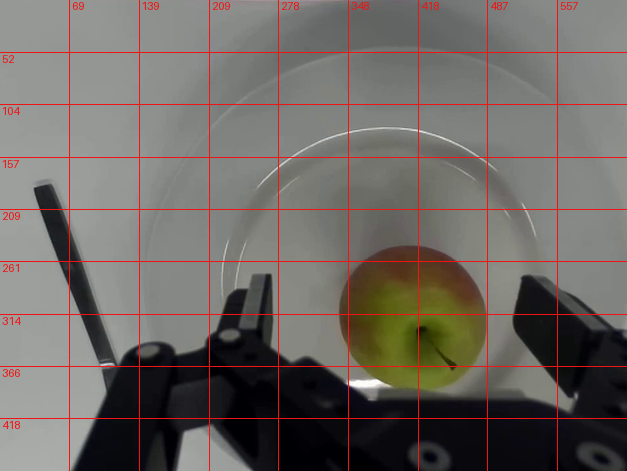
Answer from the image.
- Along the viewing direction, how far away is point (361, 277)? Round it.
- approximately 21 centimetres
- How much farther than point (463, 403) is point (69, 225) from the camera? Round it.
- approximately 17 centimetres
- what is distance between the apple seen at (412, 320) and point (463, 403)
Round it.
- approximately 10 centimetres
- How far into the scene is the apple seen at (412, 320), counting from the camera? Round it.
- approximately 19 centimetres
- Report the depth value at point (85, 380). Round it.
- approximately 28 centimetres
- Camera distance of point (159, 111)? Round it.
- approximately 24 centimetres
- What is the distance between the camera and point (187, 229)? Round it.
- approximately 24 centimetres
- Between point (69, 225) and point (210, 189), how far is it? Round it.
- approximately 9 centimetres
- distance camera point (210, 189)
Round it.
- approximately 23 centimetres
